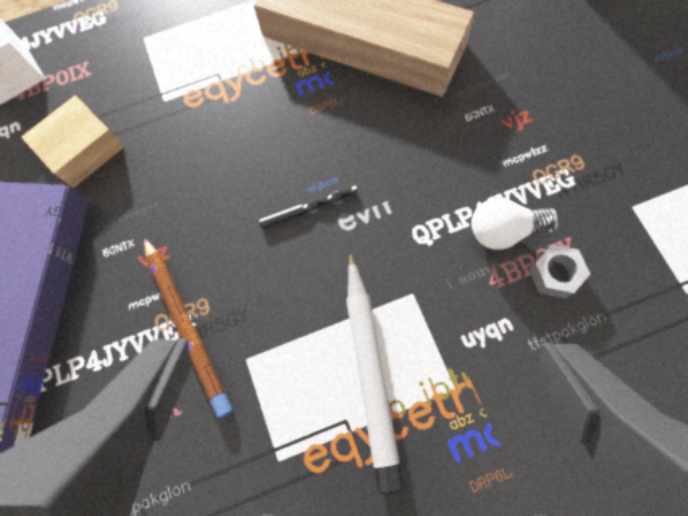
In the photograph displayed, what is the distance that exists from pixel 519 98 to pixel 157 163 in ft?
0.798

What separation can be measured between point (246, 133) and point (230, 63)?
59 millimetres

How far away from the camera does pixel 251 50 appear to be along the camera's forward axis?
0.356m

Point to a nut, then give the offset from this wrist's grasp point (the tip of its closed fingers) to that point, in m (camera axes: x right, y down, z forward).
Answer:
(569,262), offset (0.124, -0.022, 0.160)

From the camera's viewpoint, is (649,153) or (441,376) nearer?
(441,376)

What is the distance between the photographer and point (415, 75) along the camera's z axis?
12.85 inches

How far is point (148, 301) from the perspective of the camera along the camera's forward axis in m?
0.303

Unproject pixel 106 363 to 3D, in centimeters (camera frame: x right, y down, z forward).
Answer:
(-13.9, 6.2, 29.2)

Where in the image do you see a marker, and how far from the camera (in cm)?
(372, 386), 26.7 cm

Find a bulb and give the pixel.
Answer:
(509, 223)

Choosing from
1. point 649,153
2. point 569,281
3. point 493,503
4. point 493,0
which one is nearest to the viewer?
point 493,503

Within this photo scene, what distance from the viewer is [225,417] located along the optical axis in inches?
10.91

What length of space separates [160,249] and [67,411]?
10.6cm

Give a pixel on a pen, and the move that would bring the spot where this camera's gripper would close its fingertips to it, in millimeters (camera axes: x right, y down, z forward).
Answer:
(190,332), offset (-94, 18, 159)

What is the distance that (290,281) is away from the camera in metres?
0.301

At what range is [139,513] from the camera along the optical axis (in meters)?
0.266

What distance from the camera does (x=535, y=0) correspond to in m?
0.355

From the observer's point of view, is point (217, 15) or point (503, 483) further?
point (217, 15)

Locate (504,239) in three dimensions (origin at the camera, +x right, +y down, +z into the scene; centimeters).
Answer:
(8.9, -1.0, 27.8)

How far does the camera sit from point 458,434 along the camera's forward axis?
26.9 centimetres

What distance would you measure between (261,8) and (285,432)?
0.267 meters

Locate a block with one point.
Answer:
[375, 35]
